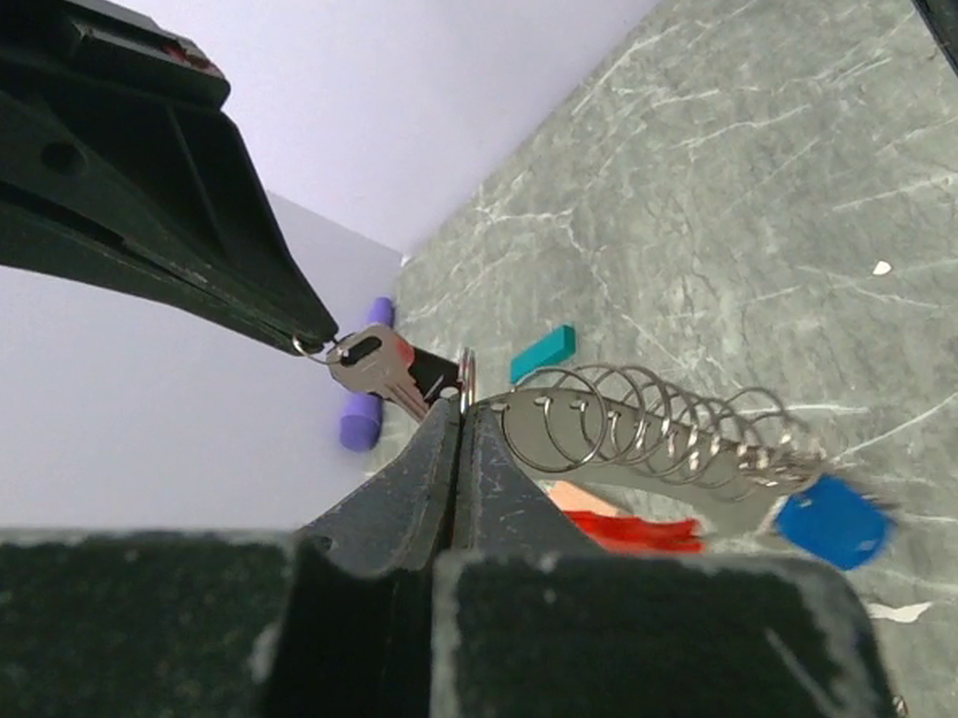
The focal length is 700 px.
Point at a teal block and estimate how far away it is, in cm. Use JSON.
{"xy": [552, 349], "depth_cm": 59.9}
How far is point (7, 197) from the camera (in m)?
0.17
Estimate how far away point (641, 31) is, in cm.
70.4
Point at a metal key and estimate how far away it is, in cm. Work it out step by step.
Pixel: (371, 373)
Endpoints: (375, 394), (401, 339)
Size in pixels = √((401 - 375)² + (394 - 339)²) = 61 px
Physical size ≈ 1.9 cm
Distance = focal length × physical size / size in pixels = 700 × 1.9 / 61 = 21.8 cm
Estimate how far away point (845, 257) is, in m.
0.40
